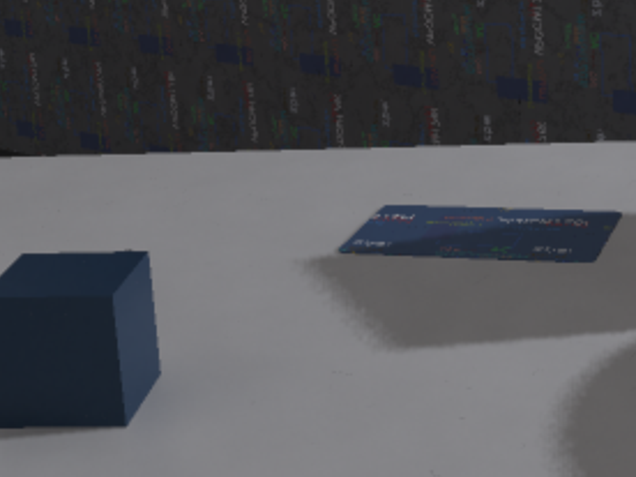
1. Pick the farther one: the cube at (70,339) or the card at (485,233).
the card
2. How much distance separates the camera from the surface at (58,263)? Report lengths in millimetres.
452 mm
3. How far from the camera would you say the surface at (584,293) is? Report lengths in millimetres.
505 mm
